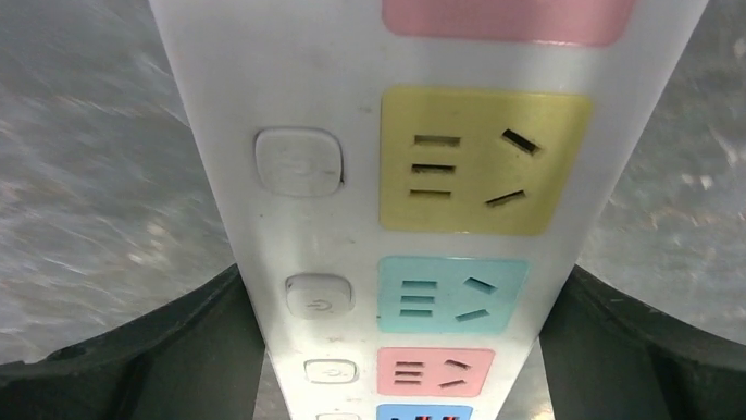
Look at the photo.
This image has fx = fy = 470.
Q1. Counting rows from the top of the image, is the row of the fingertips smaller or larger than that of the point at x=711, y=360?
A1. Smaller.

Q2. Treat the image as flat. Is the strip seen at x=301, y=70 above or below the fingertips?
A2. Above.

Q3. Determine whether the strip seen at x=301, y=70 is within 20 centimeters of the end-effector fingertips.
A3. Yep.

